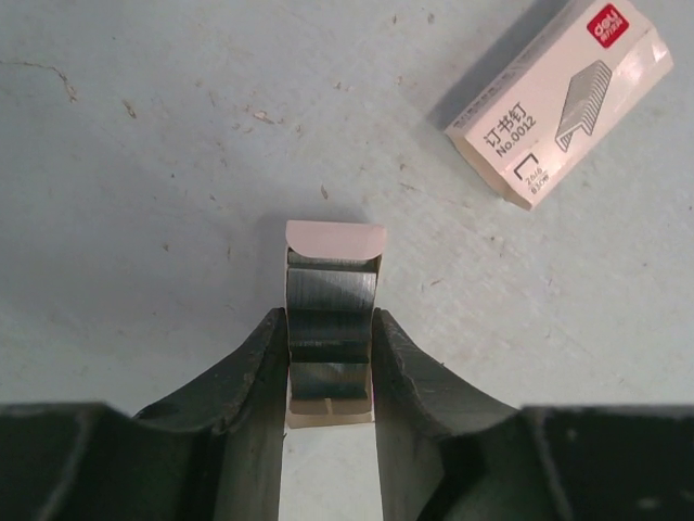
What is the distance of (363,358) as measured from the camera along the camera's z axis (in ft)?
0.464

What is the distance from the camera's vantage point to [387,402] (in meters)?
0.094

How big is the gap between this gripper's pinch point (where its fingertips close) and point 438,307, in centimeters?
3.7

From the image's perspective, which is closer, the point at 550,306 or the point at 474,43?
the point at 474,43

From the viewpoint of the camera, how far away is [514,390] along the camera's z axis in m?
0.166

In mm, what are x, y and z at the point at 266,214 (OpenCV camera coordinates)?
(-26, -15, 146)

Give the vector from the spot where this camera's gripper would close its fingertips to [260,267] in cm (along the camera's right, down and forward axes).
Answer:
(-2.3, -1.6, 0.1)

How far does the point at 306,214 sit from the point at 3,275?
99 mm

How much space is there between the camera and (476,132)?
0.416 feet

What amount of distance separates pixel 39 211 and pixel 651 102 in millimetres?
193

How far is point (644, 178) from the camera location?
151 mm

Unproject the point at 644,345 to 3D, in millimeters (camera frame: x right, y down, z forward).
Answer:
(105, 30, 165)

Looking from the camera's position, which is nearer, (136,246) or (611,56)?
(611,56)

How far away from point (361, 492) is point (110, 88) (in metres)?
0.160

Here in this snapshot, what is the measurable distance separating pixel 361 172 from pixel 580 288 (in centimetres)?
8.4

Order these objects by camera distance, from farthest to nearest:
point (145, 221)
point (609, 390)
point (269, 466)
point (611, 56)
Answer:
point (609, 390), point (145, 221), point (611, 56), point (269, 466)

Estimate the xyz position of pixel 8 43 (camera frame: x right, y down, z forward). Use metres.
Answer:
(-0.098, -0.062, 0.131)

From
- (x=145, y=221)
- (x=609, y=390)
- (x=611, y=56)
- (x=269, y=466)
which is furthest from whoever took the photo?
(x=609, y=390)

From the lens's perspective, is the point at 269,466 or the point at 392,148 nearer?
the point at 269,466

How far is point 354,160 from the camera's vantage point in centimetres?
14.4

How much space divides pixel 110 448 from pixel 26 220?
0.139m

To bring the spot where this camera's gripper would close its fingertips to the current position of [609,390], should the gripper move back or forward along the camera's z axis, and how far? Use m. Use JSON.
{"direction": "forward", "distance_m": 0.019}

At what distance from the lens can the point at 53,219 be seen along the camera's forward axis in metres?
0.143

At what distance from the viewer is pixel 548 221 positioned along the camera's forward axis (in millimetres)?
153

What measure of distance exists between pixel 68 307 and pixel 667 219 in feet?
0.652

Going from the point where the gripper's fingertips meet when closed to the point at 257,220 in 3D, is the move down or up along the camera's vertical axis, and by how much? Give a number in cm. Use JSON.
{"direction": "up", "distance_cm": 3.1}

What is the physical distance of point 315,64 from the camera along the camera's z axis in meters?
0.137
